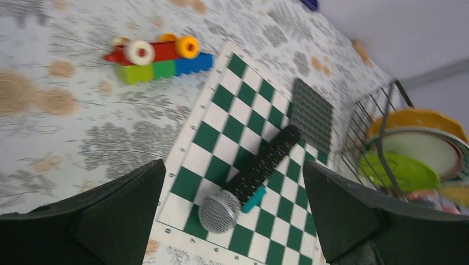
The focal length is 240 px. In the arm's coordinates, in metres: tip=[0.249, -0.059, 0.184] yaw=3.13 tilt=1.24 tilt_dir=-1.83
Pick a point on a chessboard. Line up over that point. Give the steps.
Chessboard: pixel (241, 110)
Where the gripper would land: (148, 184)
Error right in the picture ≈ 0.140 m
Error up in the picture ≈ 0.129 m
Picture right, in the arm's axes = (cos(yaw), sin(yaw)) = (cos(3.13), sin(3.13)) = (-1.000, 0.012)
Picture up, in the arm's axes = (-sin(yaw), cos(yaw)) = (-0.012, -1.000)
Move = error right × picture right + error up × picture up = 0.140 × (-1.000, 0.012) + 0.129 × (-0.012, -1.000) = (-0.142, -0.127) m
Target = tip + move = (0.249, -0.059) + (-0.142, -0.127) = (0.107, -0.186) m
Length of the move = √((-0.142)² + (-0.127)²) = 0.191 m
Lined up before the move (within 0.02 m)? 0.191 ≥ 0.02, so no
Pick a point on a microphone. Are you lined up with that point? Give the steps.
Microphone: pixel (222, 205)
Where the gripper would land: (148, 184)
Error right in the picture ≈ 0.074 m
Error up in the picture ≈ -0.024 m
Picture right, in the arm's axes = (cos(yaw), sin(yaw)) = (cos(3.13), sin(3.13)) = (-1.000, 0.012)
Picture up, in the arm's axes = (-sin(yaw), cos(yaw)) = (-0.012, -1.000)
Move = error right × picture right + error up × picture up = 0.074 × (-1.000, 0.012) + (-0.024) × (-0.012, -1.000) = (-0.074, 0.025) m
Target = tip + move = (0.249, -0.059) + (-0.074, 0.025) = (0.175, -0.034) m
Length of the move = √((-0.074)² + 0.025²) = 0.078 m
Lined up (within 0.02 m)? 0.078 ≥ 0.02, so no
